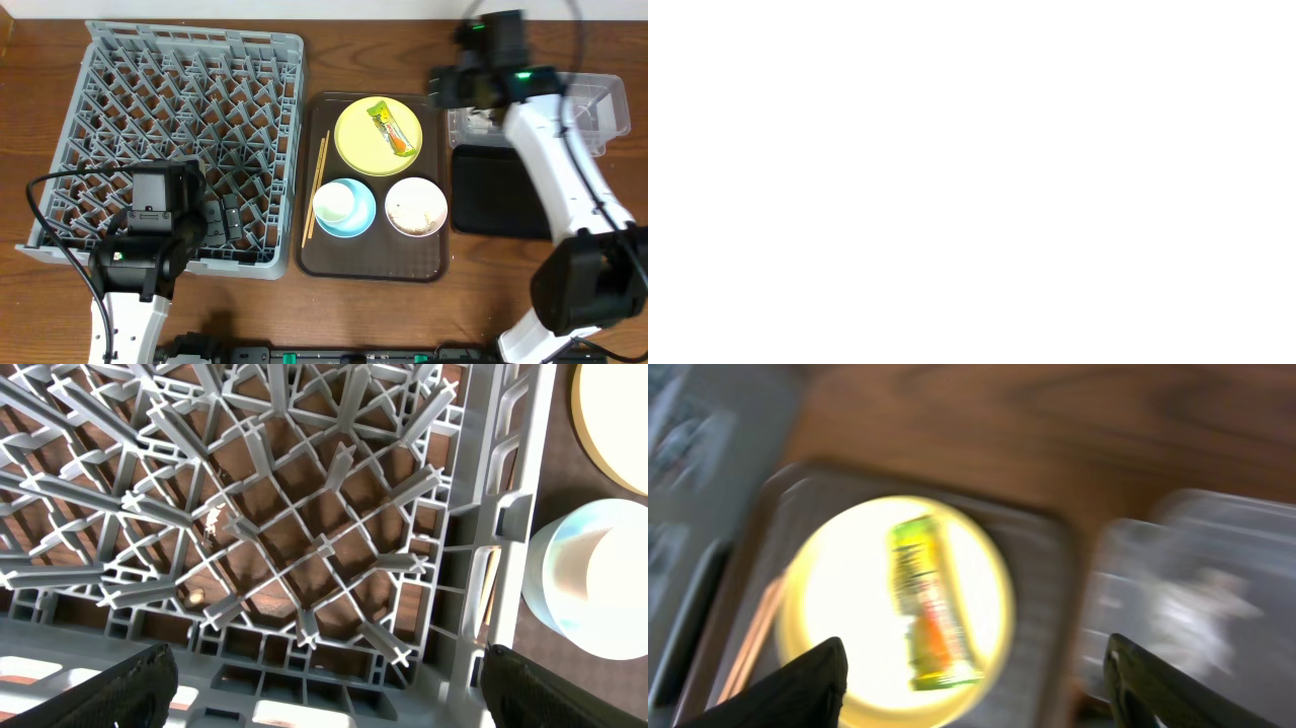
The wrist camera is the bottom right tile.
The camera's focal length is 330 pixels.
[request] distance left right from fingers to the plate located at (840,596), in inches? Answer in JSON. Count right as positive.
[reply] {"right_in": -4.4}
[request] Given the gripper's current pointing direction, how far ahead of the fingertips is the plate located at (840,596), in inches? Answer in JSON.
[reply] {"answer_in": 6.6}
